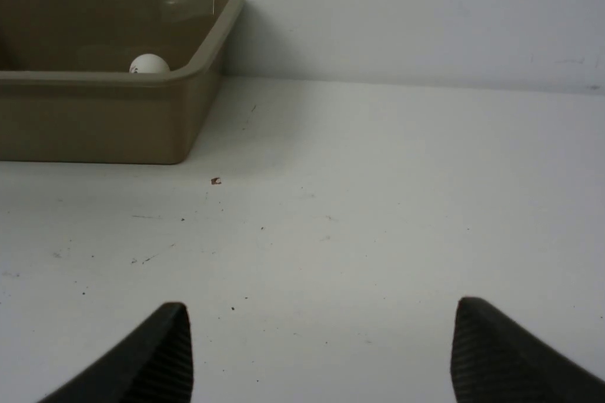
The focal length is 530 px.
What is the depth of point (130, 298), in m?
0.326
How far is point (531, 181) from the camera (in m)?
0.418
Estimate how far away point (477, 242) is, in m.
0.361
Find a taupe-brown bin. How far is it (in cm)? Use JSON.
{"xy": [30, 93], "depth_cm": 39.4}
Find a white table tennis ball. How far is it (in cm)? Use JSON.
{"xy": [148, 61], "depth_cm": 53.3}
